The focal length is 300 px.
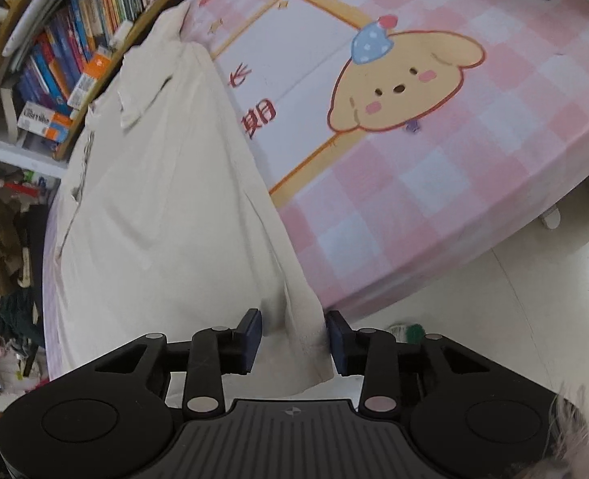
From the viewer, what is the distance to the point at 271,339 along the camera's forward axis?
0.144m

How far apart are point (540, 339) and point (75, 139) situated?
4.324 feet

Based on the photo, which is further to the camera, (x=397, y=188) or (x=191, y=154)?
(x=191, y=154)

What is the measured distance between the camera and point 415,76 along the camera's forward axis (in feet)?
0.462

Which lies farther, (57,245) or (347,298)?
(57,245)

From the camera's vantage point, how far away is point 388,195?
0.459 feet

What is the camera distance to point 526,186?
0.105 meters

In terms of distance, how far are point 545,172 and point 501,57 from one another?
6.9cm

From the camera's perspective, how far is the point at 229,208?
19.5 cm

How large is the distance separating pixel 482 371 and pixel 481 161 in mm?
95

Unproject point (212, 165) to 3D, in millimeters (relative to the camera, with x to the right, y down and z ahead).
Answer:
(-61, -55, 214)

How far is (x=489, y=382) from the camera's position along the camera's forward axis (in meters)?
0.055

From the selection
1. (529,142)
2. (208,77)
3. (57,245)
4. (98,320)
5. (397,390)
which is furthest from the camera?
(57,245)

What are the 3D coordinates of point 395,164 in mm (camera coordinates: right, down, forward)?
(50, -37, 140)

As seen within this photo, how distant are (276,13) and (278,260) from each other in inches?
9.14

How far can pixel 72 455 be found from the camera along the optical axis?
3.2cm

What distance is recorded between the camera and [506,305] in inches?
25.58

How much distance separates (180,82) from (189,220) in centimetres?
17.1

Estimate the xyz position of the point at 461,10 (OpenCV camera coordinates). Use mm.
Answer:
(106, -145, 127)

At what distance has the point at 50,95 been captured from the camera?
0.487 metres

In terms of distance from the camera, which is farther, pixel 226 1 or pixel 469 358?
pixel 226 1

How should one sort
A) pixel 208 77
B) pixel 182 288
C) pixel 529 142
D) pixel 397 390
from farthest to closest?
pixel 208 77, pixel 182 288, pixel 529 142, pixel 397 390

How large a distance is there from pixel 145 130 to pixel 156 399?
1.088 feet
